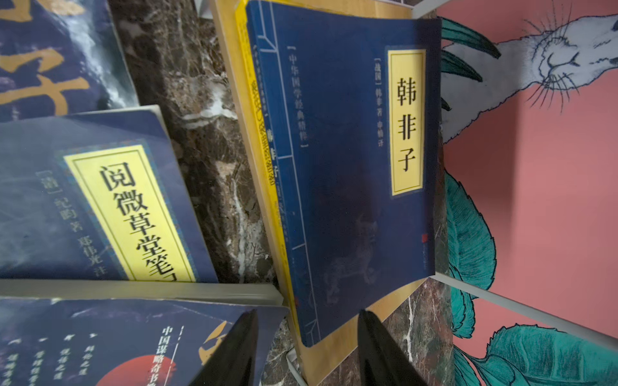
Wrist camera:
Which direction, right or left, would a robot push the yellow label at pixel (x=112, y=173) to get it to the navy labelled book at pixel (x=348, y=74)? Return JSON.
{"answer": "right"}

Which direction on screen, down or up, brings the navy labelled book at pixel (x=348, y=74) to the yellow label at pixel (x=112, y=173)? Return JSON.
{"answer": "down"}

